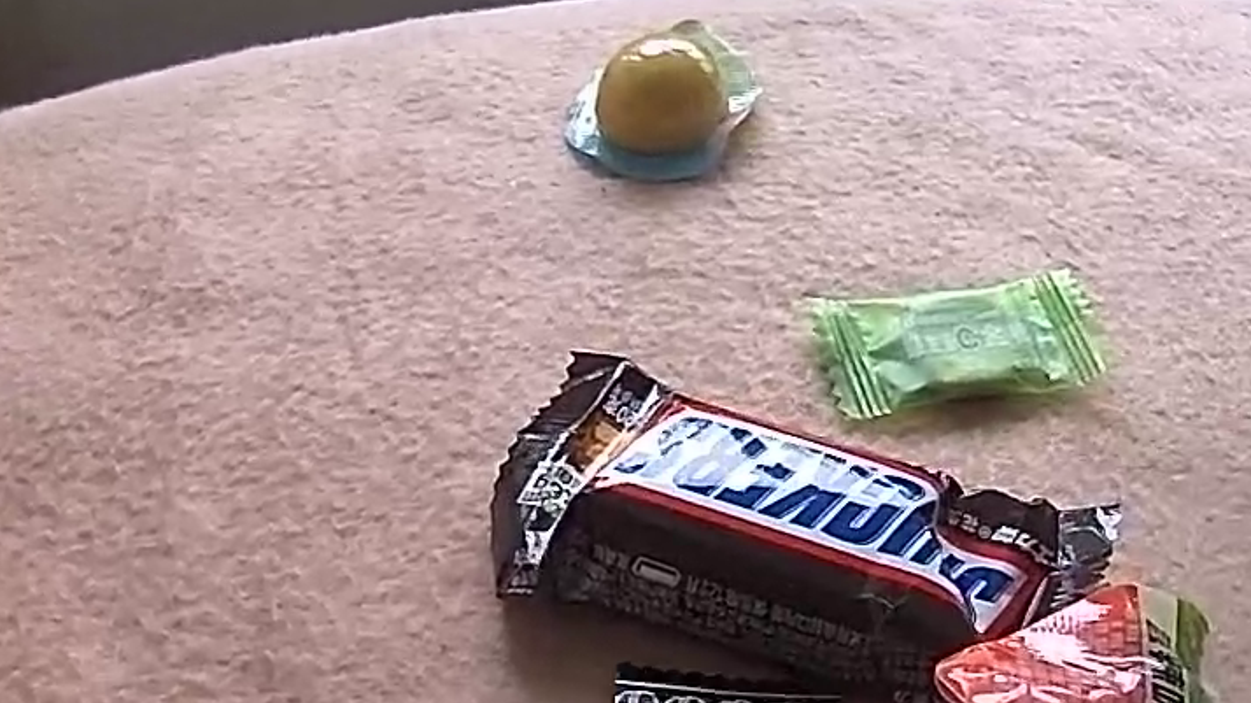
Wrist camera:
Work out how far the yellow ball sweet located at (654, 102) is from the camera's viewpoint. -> Estimated at 19.6 centimeters.
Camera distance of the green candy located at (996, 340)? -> 17.1 centimeters or so.
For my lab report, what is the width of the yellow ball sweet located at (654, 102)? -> Best guess: 2.5 centimeters.
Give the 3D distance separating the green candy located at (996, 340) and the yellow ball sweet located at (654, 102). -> About 8.1 centimeters.
